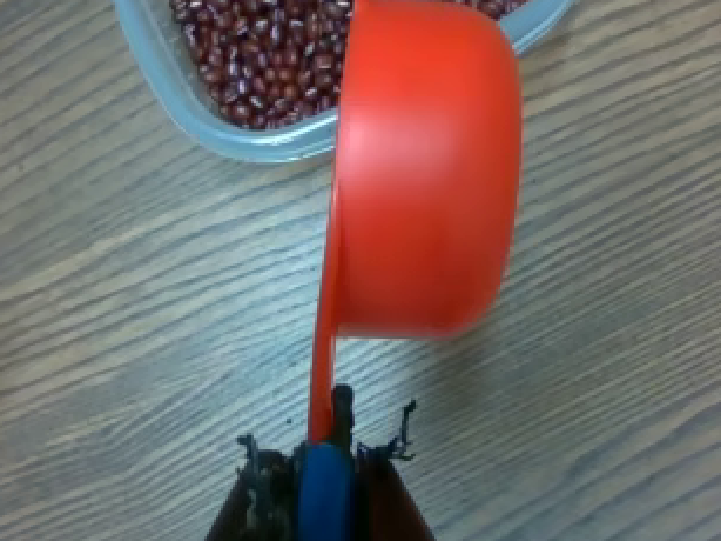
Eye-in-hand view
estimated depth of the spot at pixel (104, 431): 32.2cm
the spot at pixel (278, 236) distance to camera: 32.1cm
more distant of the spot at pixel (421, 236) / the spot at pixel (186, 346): the spot at pixel (186, 346)
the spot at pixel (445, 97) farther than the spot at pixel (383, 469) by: 2.5cm
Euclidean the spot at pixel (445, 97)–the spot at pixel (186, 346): 23.4cm
